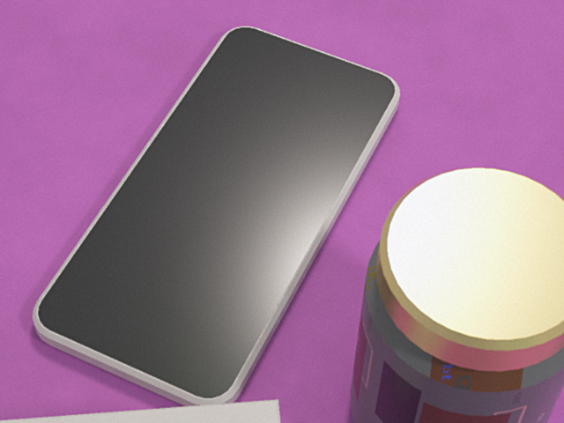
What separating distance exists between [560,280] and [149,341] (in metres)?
0.146

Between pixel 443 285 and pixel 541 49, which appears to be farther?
pixel 541 49

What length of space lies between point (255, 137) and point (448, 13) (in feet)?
0.355

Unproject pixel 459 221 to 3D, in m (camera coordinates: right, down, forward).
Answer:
(0.047, 0.003, 0.312)

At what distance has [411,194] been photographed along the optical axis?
317 millimetres

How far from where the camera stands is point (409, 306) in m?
0.298

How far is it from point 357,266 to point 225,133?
72mm

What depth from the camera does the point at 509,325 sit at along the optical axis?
0.294 meters

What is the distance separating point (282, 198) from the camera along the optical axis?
1.386 feet

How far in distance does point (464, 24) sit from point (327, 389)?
0.581 feet

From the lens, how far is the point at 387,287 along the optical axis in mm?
305

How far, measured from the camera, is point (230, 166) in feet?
1.412

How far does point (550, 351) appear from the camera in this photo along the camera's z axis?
30.1 centimetres

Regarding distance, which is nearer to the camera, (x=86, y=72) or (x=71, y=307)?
(x=71, y=307)

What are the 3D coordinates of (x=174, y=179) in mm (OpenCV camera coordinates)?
(-39, -12, 427)

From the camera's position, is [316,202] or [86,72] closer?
[316,202]

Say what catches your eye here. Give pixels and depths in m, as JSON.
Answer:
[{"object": "phone", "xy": [218, 218], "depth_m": 0.417}]

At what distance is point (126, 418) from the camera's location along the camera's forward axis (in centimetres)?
31.2
